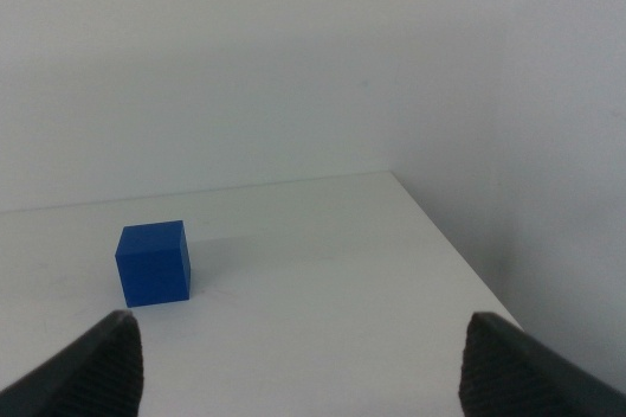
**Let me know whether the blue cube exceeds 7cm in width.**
No.

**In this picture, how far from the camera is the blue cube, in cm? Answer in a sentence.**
The camera is separated from the blue cube by 43.2cm.

